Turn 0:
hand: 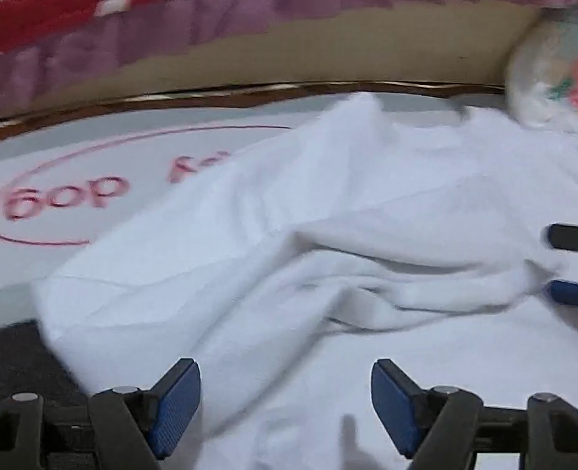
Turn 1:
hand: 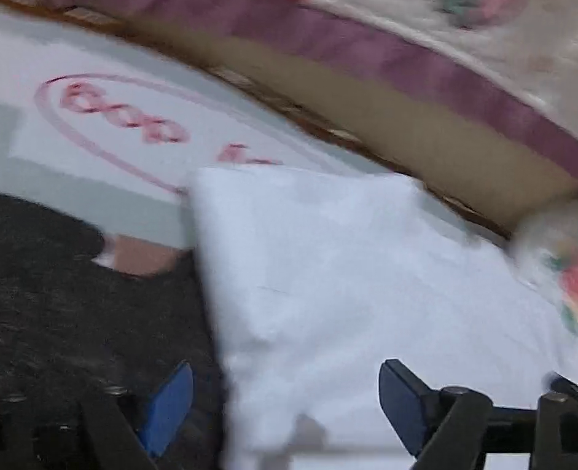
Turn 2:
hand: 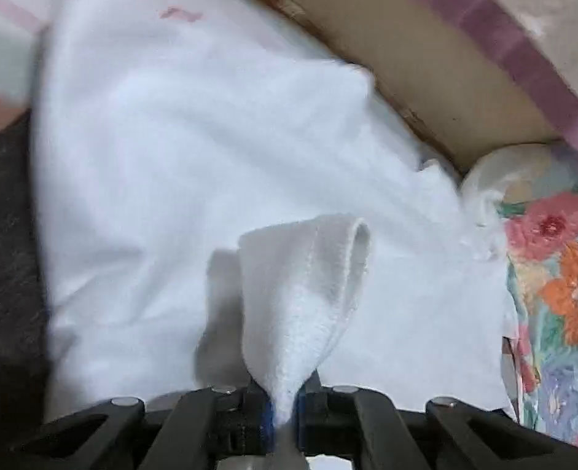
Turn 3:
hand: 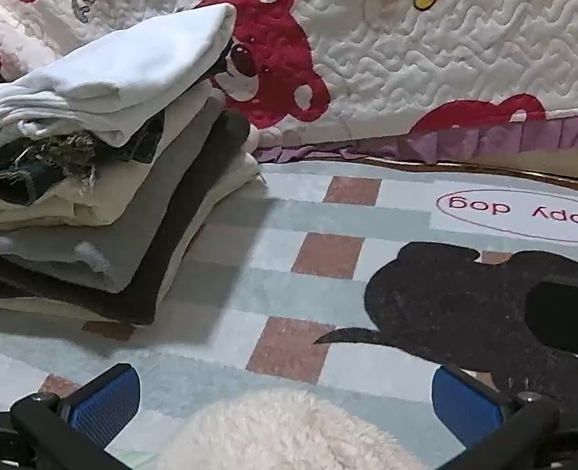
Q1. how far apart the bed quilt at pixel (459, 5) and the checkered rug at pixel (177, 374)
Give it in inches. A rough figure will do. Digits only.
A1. 21

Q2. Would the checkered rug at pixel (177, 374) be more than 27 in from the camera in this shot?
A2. no

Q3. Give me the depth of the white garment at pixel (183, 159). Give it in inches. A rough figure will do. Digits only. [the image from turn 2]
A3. 7

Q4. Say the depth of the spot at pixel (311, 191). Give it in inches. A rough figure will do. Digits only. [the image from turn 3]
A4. 25

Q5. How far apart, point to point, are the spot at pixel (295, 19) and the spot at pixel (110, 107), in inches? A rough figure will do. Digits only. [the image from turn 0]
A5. 6

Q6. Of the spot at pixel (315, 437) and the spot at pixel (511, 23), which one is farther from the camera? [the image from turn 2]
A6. spot at pixel (511, 23)

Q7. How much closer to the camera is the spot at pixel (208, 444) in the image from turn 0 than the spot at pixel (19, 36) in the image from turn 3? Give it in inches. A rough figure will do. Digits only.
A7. 21

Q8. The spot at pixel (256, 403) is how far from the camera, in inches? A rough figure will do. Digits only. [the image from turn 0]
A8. 8

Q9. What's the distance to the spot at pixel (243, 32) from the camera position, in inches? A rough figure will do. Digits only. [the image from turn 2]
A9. 11

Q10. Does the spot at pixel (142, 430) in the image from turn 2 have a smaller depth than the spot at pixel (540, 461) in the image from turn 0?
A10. no

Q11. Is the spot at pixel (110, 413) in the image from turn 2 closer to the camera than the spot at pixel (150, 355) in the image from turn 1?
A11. yes

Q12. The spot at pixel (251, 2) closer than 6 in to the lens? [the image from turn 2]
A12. no

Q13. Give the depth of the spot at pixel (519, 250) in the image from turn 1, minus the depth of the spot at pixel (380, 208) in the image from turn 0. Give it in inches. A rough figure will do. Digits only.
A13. 11

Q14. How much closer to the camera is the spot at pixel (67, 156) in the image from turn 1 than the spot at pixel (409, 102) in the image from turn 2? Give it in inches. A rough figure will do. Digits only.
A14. 10

